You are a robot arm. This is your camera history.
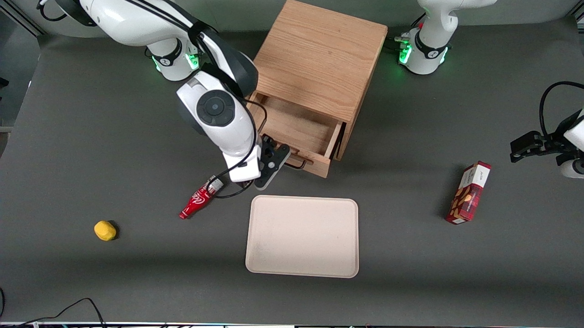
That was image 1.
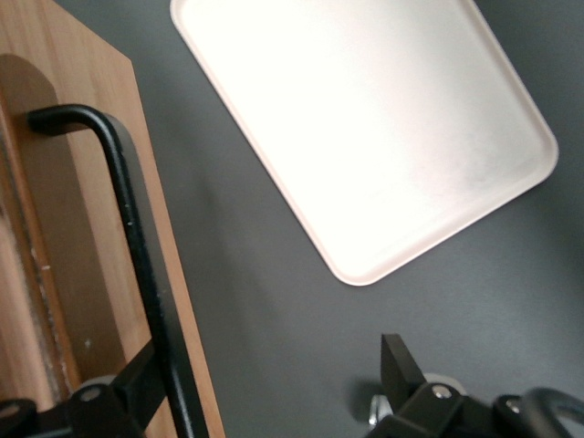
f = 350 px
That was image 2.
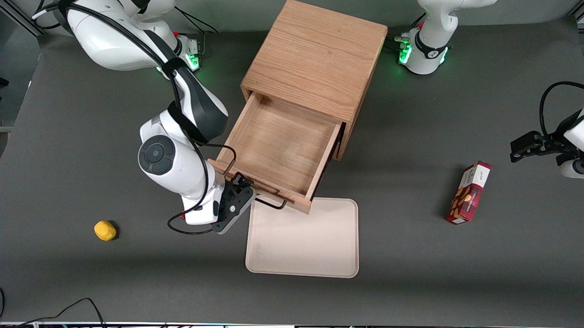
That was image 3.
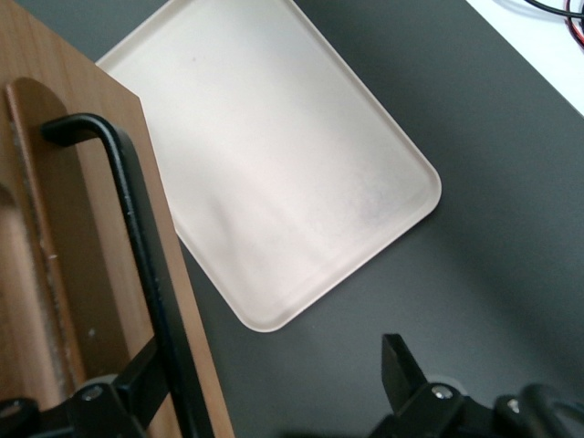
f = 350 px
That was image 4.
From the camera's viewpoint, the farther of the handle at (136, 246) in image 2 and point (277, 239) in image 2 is point (277, 239) in image 2.
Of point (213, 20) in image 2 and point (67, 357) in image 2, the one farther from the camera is point (213, 20) in image 2.
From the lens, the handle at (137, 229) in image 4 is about 126 mm away.
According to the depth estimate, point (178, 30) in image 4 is 417 mm from the camera.
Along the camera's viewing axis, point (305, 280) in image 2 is 399 mm out.
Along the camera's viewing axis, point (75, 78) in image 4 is 174 mm out.
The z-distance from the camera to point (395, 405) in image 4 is 117 mm.
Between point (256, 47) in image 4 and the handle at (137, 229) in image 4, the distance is 347 mm.
